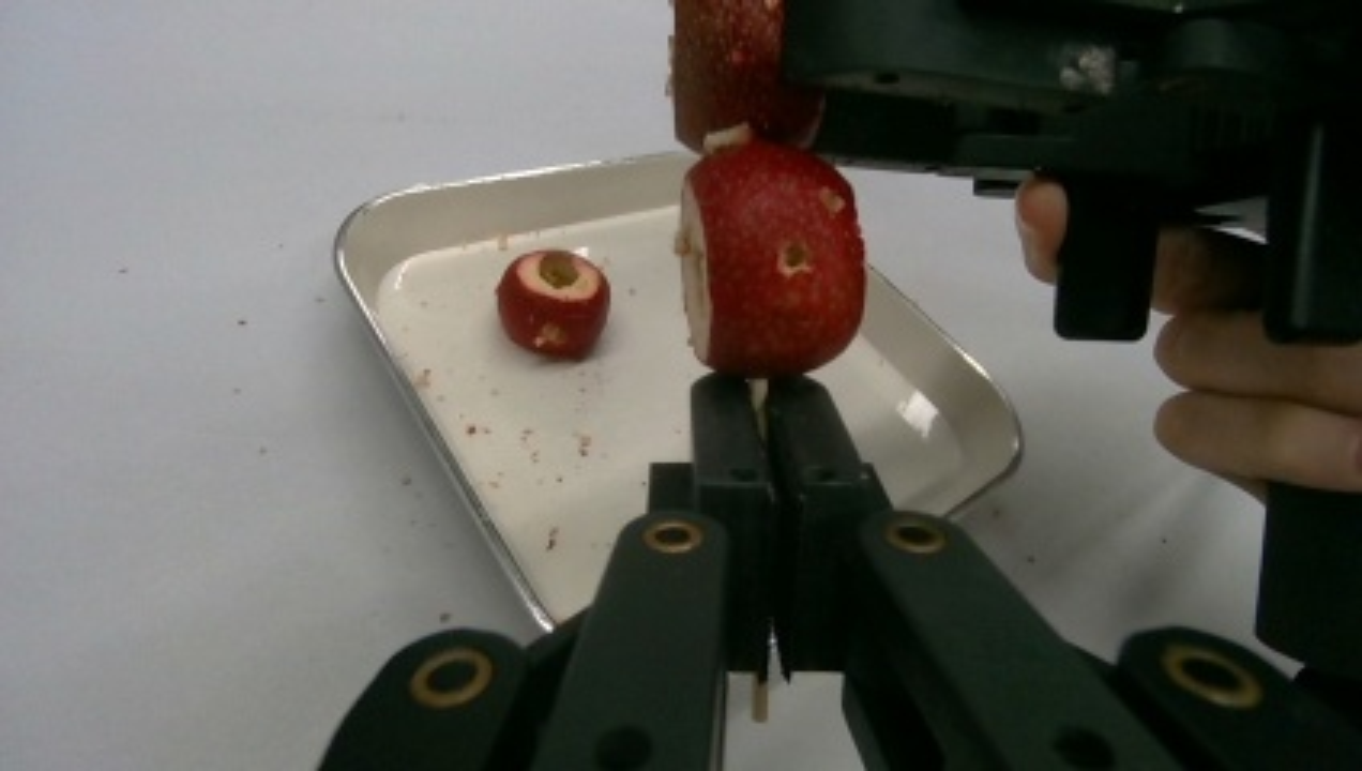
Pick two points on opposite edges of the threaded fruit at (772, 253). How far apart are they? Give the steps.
True size ≈ 2.9 cm
Edges: (772, 142), (772, 374)
Size in the image = 374 − 142 = 232 px
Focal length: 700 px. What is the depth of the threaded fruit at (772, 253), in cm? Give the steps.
Depth = focal length × true size ÷ size in the image = 700 × 2.9 ÷ 232 = 8.8 cm
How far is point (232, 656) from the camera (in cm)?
12.2
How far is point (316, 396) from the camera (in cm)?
16.1
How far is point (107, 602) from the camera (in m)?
0.122
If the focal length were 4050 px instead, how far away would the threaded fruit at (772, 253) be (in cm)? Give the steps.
Depth = focal length × true size ÷ size in the image = 4050 × 2.9 ÷ 232 = 50.6 cm
